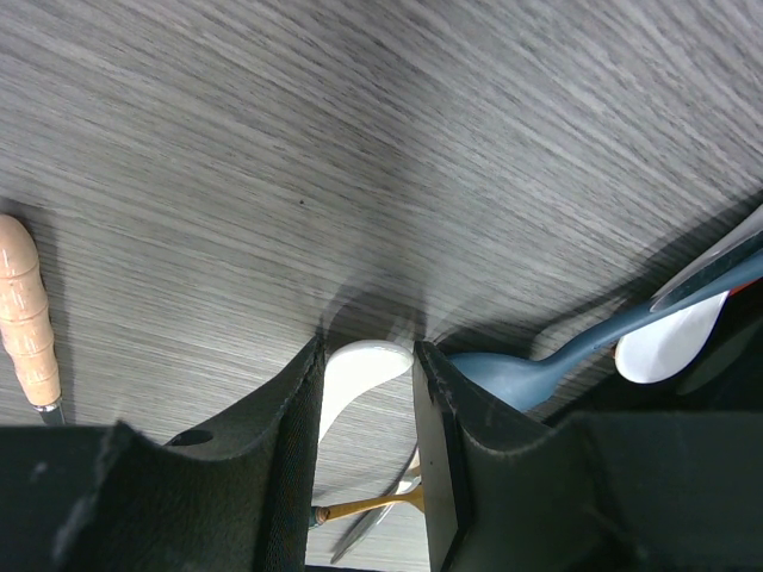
Lining my fingers up with the blue spoon at 520,381 takes a sideways move of 4.6 centimeters to the right.
Right now, the small white ceramic spoon at 359,366 is 0.8 centimeters from the gripper tips.
